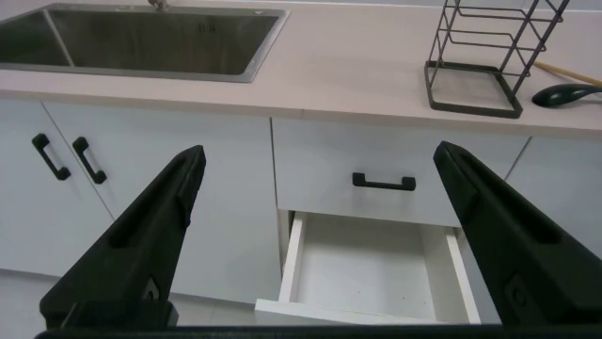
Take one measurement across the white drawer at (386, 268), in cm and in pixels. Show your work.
Real size ≈ 31.9 cm
Endpoints: (284, 268), (464, 268)
Size in pixels = 464 − 284 = 180 px
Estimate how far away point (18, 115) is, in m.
0.50
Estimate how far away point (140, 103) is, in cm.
44.1
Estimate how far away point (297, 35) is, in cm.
65.3
